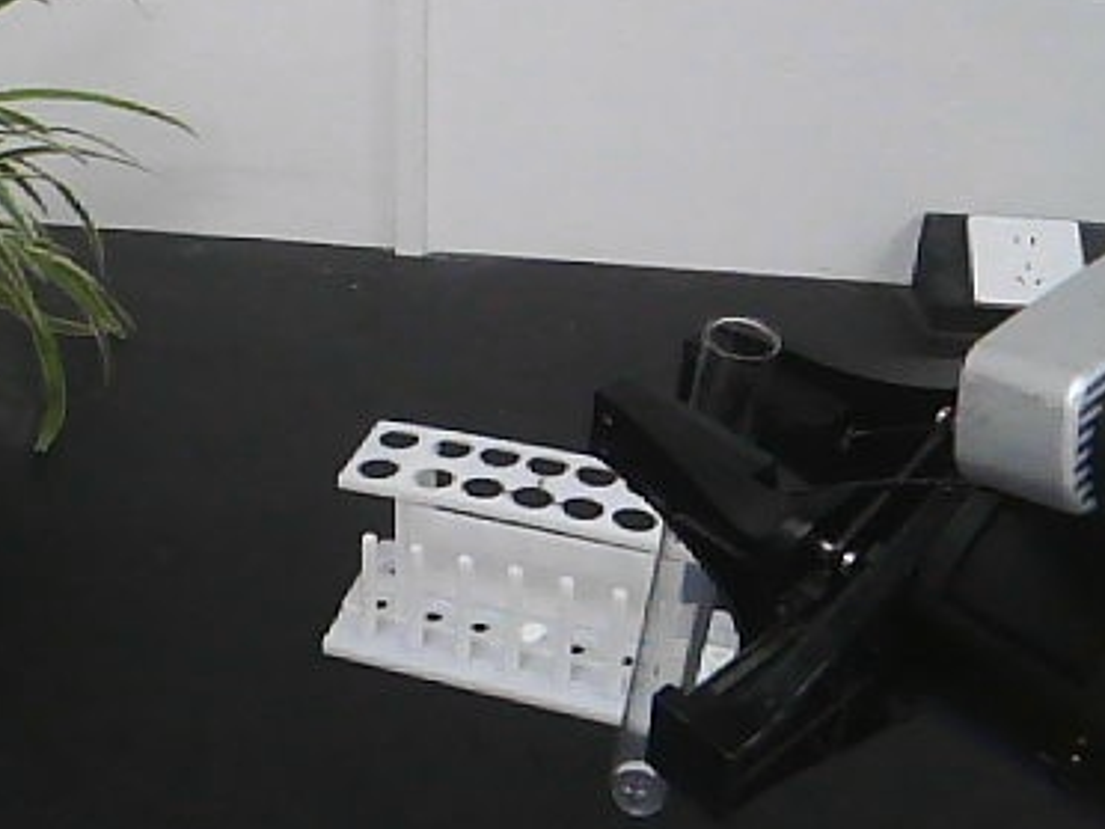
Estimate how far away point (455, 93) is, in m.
1.27
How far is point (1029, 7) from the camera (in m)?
1.17
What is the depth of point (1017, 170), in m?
1.22
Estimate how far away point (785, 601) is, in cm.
30.1
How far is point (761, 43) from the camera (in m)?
1.20
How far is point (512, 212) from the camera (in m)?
1.30
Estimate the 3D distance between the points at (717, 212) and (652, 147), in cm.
8.2
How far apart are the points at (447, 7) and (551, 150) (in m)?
0.15
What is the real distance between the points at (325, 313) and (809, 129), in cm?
43.4
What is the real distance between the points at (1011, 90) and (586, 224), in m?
0.36
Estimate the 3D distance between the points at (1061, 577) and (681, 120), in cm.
99.8
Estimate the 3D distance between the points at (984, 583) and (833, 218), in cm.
101.7
